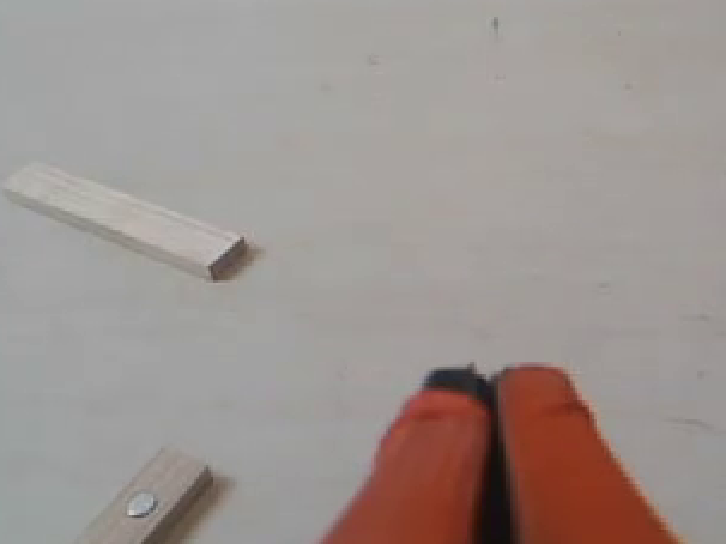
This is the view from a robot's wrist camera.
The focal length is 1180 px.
**Question:** Which one is closer up, the surface at <676, 475> or the surface at <722, 180>?
**Answer:** surface at <676, 475>

**Question:** How much distance separates the camera from the surface at <10, 454>? Report lengths in mm.
**Answer:** 377

**Question:** Estimate depth: the surface at <609, 228>. Report lengths in mm.
**Answer:** 402

**Question:** Which is closer to the camera if you compare the surface at <252, 17> and the surface at <176, 176>?
**Answer:** surface at <176, 176>

**Question:** distance from the surface at <722, 3> to the surface at <10, 454>? Report lengths in mm.
**Answer:** 334

**Question:** distance from camera to the surface at <722, 3>? Report lengths in mm.
**Answer:** 498

**Question:** Distance, the surface at <176, 176> to the surface at <609, 228>? Report lengths in mm.
**Answer:** 173

